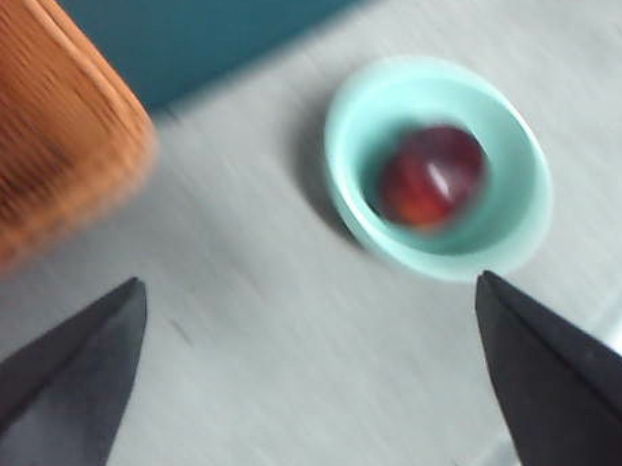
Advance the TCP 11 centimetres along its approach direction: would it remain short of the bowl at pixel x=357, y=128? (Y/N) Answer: Y
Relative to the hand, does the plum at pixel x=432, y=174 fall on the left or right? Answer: right
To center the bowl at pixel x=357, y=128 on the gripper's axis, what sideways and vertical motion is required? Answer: right: 2.4 centimetres, down: 4.4 centimetres
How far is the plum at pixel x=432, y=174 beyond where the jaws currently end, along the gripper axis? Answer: 18.7 centimetres
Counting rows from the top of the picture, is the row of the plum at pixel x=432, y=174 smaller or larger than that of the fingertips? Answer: smaller
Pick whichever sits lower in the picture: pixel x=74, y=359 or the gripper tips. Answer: pixel x=74, y=359
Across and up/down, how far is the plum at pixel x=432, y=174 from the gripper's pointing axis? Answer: right: 6.0 centimetres, down: 5.4 centimetres
